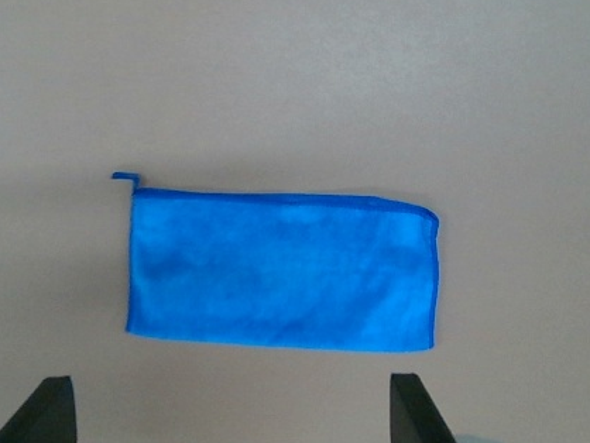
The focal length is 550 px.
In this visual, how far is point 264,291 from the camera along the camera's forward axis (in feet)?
1.768

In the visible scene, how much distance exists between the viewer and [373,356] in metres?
0.557

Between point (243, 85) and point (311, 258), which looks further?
point (311, 258)

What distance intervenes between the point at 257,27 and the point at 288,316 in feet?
0.912

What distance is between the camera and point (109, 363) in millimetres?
555

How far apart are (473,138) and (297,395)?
307 millimetres

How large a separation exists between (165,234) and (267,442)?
0.789 feet

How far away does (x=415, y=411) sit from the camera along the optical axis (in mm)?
131

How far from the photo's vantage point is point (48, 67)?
49.2 centimetres

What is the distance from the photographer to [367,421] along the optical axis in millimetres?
572

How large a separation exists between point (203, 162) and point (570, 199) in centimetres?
34.9

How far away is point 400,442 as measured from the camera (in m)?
0.146

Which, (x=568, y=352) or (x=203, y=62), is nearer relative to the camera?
(x=203, y=62)

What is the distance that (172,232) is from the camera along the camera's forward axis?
0.525 m

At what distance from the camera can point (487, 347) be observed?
556 mm

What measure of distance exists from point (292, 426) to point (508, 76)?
402 mm

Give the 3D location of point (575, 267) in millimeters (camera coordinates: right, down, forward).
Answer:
(269, 44, 540)

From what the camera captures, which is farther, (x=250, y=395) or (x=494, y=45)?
(x=250, y=395)

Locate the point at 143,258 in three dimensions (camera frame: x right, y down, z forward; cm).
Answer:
(-14.9, 3.6, 53.0)

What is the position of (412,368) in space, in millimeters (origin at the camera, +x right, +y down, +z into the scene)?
(117, 147, 561)

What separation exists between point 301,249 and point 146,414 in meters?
0.238
